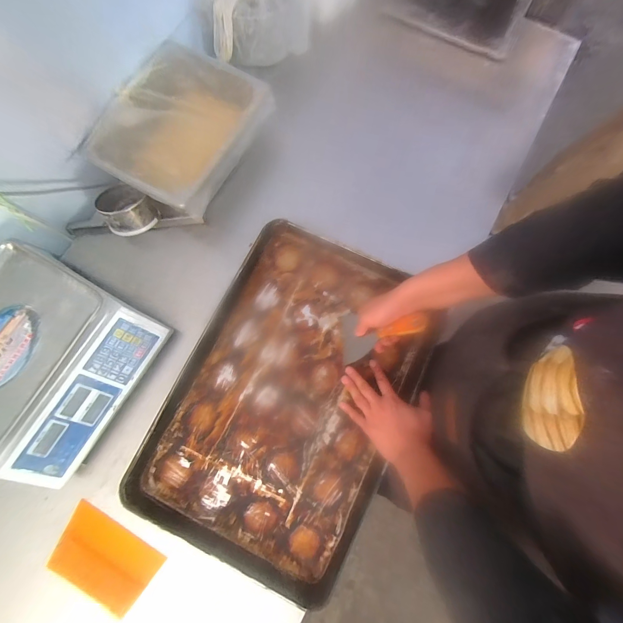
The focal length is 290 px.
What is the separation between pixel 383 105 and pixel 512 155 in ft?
1.71

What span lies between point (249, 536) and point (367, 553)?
1067 millimetres

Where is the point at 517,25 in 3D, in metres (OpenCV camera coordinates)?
(0.547, -0.760, 0.781)

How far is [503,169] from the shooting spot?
1068mm

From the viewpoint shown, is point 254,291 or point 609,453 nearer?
point 609,453

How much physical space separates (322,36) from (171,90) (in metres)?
0.40

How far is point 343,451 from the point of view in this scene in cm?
56.1

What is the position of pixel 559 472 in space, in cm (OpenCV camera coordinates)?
(18.0, 11.7, 21.4)

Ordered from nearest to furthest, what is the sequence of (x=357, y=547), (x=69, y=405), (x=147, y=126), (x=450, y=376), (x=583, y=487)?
(x=583, y=487), (x=450, y=376), (x=69, y=405), (x=147, y=126), (x=357, y=547)

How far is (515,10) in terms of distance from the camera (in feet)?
2.50

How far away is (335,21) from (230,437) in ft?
3.19

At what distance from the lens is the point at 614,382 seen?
0.16m

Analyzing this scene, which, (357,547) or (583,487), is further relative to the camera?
(357,547)

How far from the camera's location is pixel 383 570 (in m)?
1.29

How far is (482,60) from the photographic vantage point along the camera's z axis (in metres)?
0.78

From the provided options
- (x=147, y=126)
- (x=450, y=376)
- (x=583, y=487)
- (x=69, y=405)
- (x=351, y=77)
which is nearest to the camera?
(x=583, y=487)

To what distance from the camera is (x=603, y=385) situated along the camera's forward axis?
0.559ft

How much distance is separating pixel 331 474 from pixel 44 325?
1.902ft

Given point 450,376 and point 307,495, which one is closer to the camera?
point 450,376

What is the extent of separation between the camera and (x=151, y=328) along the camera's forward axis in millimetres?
568

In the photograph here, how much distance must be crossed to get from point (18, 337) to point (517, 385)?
768mm

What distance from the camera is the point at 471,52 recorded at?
749 mm

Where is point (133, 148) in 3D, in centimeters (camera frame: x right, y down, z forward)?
(-34.2, -31.3, 56.6)
